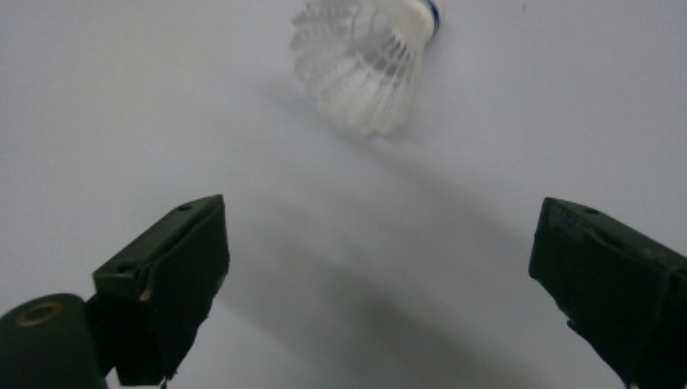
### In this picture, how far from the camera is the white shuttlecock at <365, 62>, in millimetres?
186mm.

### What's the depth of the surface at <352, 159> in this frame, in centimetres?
16.8cm.

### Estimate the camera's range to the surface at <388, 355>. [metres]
0.141m.

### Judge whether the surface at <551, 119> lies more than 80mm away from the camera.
Yes.

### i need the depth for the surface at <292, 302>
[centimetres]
14.7cm.

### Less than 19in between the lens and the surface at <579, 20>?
Yes.

